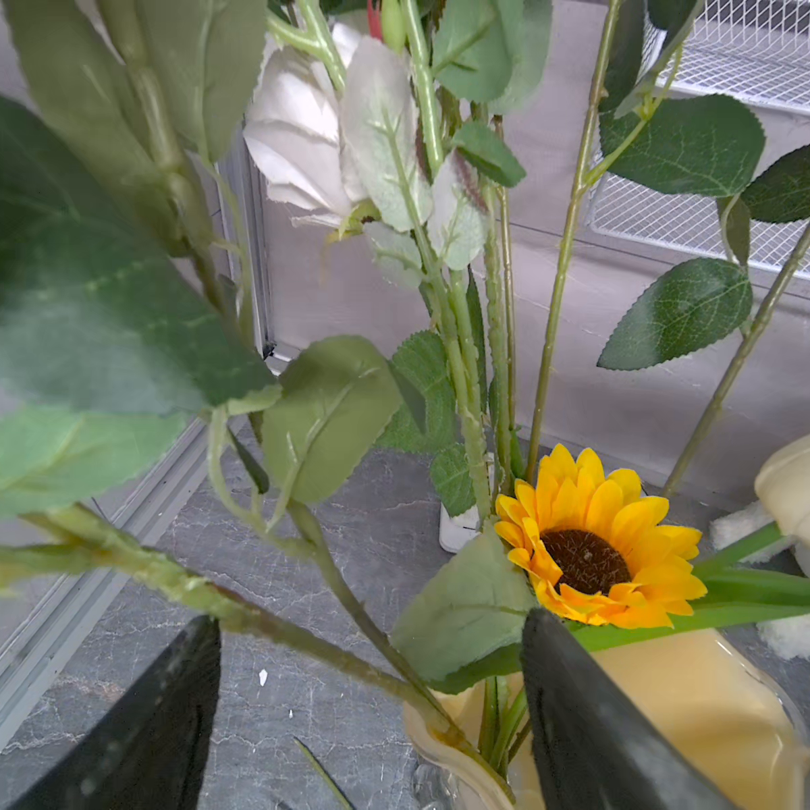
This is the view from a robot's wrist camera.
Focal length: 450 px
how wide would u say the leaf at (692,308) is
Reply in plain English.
The leaf at (692,308): about 28 mm.
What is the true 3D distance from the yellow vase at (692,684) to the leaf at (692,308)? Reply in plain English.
Roughly 148 mm.
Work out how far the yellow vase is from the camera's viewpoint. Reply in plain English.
Looks like 191 mm.
